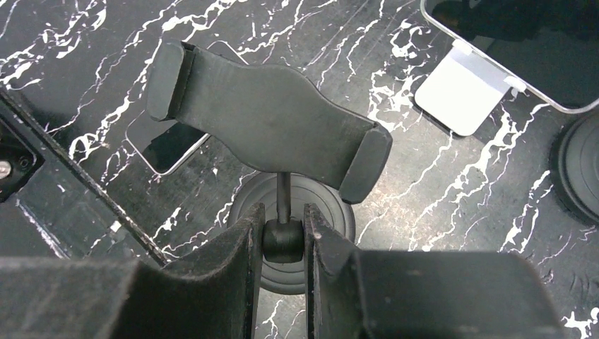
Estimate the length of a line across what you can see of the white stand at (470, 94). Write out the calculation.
True span ≈ 6.6 cm
Opposite edges: (436, 68), (492, 110)
Apparent span = sqrt((492 - 436)^2 + (110 - 68)^2) = 70 px
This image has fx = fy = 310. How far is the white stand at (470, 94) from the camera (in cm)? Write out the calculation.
Distance = focal length * true span / apparent span = 310 * 6.6 / 70 = 29.2 cm
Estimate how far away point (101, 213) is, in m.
0.324
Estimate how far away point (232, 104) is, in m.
0.103
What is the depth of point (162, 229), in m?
0.313
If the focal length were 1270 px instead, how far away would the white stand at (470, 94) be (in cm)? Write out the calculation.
Distance = focal length * true span / apparent span = 1270 * 6.6 / 70 = 119.7 cm
